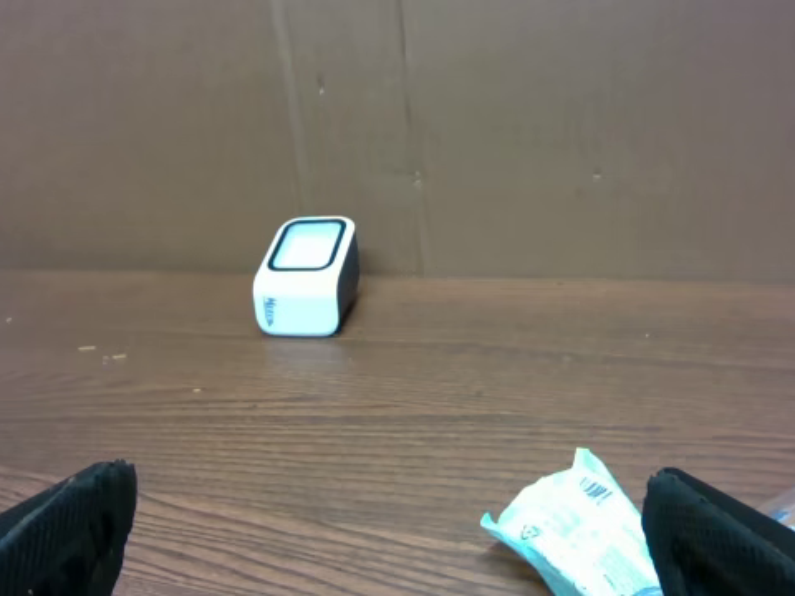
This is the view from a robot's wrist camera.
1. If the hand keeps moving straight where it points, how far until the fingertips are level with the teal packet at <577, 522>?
approx. 5.0 inches
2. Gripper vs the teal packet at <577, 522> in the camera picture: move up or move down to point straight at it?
down
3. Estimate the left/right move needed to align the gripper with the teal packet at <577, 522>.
right: 3.7 inches
